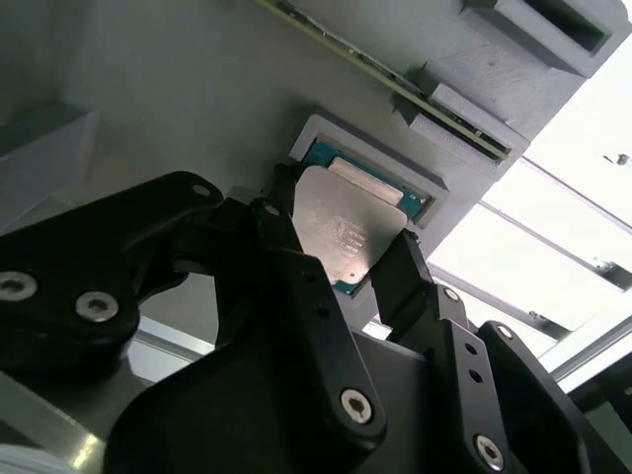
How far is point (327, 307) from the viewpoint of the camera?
81 mm

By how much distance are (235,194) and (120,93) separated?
0.060 m

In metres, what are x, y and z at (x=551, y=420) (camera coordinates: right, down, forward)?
(0.053, 0.041, 0.086)

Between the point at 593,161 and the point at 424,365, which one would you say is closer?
the point at 424,365

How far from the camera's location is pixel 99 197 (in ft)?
0.527

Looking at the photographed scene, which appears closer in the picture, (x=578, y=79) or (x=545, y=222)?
(x=578, y=79)

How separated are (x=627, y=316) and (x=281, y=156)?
7.30 inches

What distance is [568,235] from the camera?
170 mm

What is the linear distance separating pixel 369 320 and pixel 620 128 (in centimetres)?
12.9

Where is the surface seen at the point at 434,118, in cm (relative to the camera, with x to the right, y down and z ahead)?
(3.6, -3.5, 11.6)

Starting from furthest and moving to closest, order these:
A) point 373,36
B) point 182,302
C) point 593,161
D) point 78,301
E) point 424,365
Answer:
1. point 182,302
2. point 593,161
3. point 373,36
4. point 424,365
5. point 78,301

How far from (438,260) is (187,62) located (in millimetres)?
130

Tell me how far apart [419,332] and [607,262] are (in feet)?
0.412

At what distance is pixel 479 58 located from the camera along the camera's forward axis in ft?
0.416

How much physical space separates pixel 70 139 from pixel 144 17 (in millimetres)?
49

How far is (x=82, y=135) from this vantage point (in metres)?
0.142

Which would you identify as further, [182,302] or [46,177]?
[182,302]

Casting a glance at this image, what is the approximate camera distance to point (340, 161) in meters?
0.133

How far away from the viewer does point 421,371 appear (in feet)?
0.285

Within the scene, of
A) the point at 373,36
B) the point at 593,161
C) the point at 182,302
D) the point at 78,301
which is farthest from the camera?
the point at 182,302

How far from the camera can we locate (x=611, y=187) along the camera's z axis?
158 millimetres

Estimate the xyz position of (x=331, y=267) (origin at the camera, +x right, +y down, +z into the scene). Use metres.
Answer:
(0.007, 0.012, 0.152)

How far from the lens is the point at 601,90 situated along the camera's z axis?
0.138m
